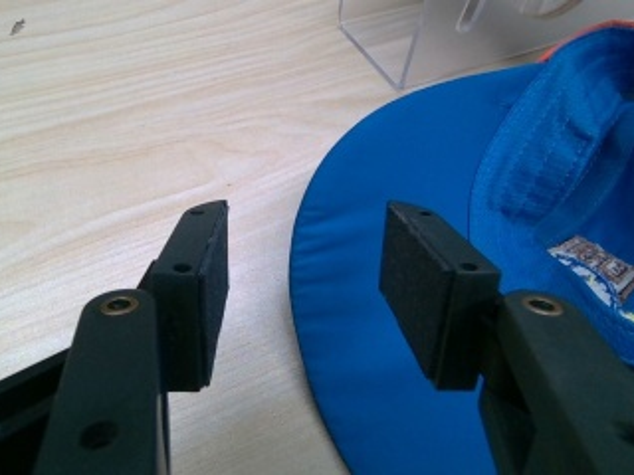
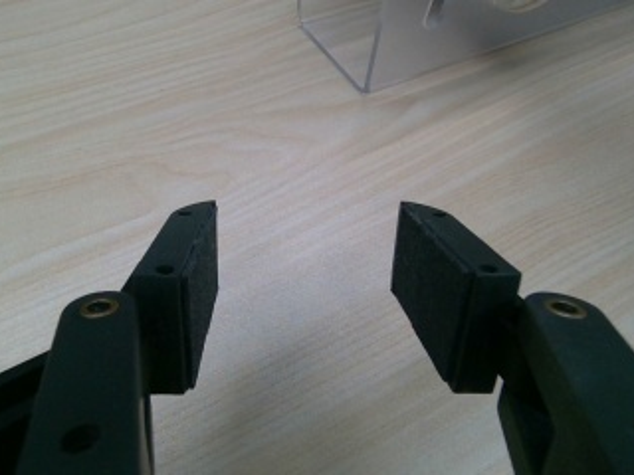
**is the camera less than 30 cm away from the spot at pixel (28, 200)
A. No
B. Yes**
B.

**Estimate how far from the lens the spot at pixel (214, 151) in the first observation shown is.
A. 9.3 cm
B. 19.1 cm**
B.

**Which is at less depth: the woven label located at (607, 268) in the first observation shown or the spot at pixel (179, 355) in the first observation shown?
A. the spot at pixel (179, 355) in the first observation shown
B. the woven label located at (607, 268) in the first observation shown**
A.

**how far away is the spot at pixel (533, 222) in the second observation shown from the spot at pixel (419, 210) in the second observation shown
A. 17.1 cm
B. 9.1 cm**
B.

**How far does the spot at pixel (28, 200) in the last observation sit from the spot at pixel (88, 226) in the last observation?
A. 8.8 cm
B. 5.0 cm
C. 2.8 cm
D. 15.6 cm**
C.

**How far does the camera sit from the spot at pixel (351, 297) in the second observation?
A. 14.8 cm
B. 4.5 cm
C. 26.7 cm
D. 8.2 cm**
A.

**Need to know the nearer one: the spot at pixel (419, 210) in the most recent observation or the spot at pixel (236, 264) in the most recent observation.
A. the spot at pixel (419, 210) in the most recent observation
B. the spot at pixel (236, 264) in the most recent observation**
A.

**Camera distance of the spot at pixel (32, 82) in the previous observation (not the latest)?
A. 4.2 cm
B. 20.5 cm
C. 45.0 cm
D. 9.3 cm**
B.

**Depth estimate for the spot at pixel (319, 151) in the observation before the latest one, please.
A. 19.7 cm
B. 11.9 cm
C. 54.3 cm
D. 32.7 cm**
A.

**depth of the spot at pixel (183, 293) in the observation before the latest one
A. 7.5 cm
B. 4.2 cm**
A.

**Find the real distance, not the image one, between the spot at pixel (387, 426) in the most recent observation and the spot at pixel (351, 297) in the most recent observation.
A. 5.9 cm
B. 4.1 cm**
B.

